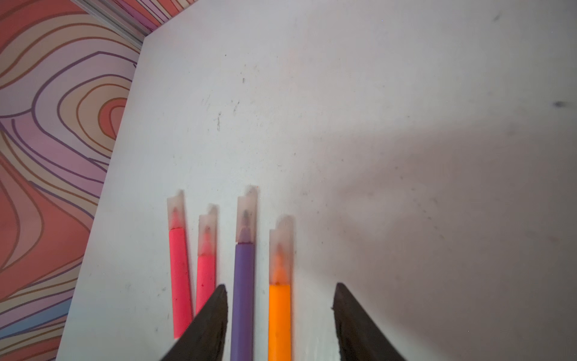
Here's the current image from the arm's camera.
<question>The pen cap near (175, 202) is the target. Which way does the orange pen near (281, 235) have to move in the image to reach it, right or left?</question>
<answer>left</answer>
<question>Judging by depth from the camera, is the purple pen near (243, 290) farther or closer than the pen cap near (175, 202)?</question>
<answer>closer</answer>
<question>Which vertical direction in the image is the purple pen near (243, 290) from the orange pen near (281, 235)? Answer up or down.</question>
<answer>down</answer>
